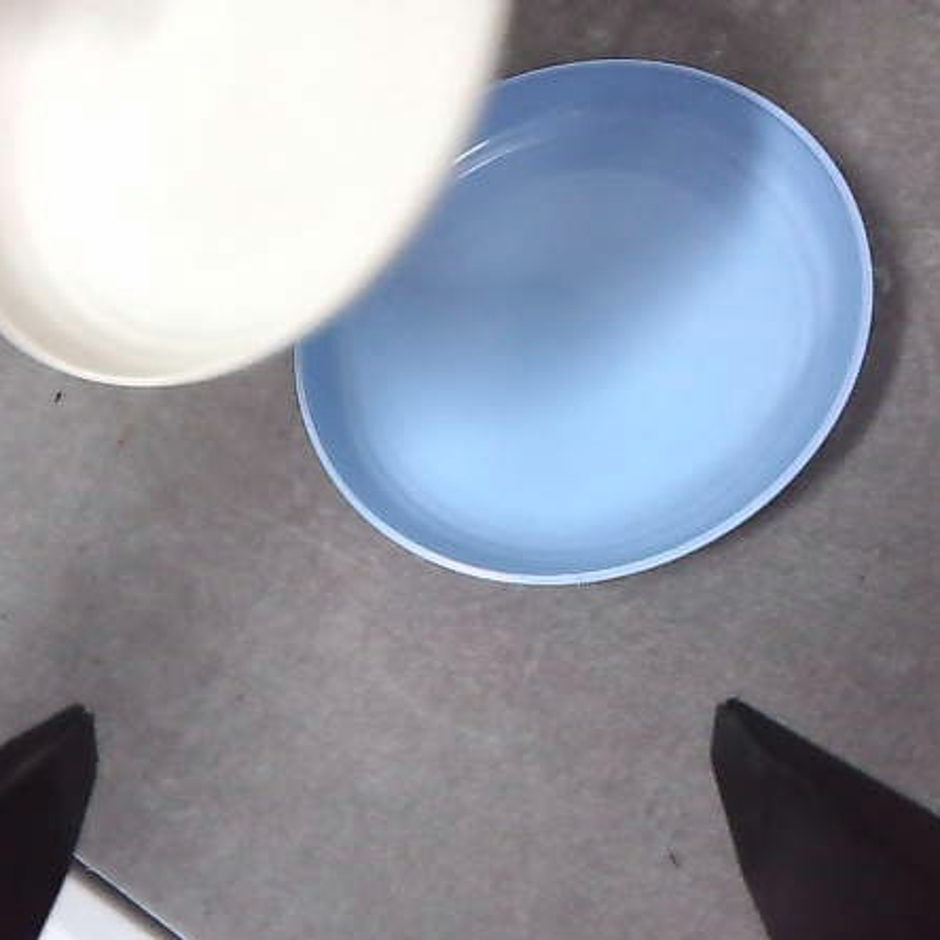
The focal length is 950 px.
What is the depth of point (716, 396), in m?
0.33
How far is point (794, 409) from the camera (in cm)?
31.0
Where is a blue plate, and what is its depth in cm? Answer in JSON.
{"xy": [606, 354], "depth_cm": 34.6}
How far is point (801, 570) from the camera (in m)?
0.31
